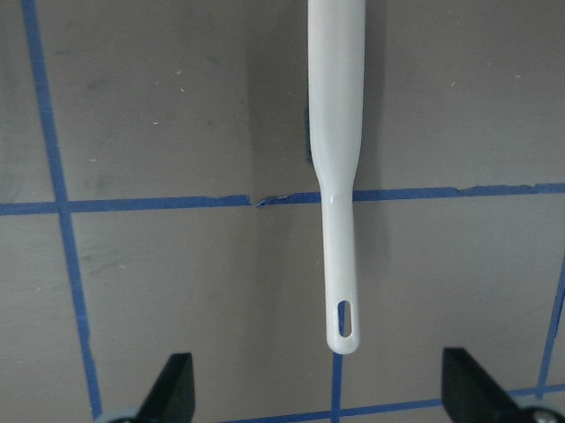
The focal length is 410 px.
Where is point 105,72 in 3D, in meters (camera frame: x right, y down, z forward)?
(-0.136, -0.107, 0.312)

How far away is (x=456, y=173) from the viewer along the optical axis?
1.220 ft

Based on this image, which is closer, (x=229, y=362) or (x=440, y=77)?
(x=440, y=77)

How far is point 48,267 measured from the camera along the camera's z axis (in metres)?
0.35

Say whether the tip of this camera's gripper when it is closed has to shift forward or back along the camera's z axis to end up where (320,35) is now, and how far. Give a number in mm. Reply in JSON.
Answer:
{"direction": "forward", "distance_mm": 111}

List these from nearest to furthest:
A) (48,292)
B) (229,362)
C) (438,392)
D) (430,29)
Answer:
(430,29)
(48,292)
(229,362)
(438,392)

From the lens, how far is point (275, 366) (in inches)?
16.10

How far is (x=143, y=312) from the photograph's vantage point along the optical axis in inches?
14.72

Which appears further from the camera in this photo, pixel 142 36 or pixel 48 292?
pixel 48 292

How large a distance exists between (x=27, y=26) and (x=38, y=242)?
0.554ft

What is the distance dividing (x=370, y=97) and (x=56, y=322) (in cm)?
33.8

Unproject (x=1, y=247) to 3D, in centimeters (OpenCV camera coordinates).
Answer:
(-23.5, 2.9, 34.0)

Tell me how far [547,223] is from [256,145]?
0.29m

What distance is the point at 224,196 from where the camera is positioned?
35.2 cm

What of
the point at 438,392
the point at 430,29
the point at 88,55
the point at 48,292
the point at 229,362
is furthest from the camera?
the point at 438,392

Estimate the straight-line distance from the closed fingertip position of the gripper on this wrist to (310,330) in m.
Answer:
0.25

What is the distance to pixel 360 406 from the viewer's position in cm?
43.7

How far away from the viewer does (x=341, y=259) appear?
0.30 meters

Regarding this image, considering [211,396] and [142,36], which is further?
[211,396]

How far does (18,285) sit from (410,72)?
37.8 centimetres

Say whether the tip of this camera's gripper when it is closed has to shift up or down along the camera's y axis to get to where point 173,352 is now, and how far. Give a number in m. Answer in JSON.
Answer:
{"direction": "down", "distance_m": 0.075}

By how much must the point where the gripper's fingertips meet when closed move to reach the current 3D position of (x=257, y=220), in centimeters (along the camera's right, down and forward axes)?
(-3.5, -5.1, 20.1)

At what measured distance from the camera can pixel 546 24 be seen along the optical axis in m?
0.34

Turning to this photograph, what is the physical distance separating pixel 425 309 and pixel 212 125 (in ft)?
0.90

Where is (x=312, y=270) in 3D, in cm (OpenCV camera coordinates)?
(2.7, 5.4, 38.3)

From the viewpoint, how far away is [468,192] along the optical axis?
14.93 inches

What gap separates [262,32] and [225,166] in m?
0.11
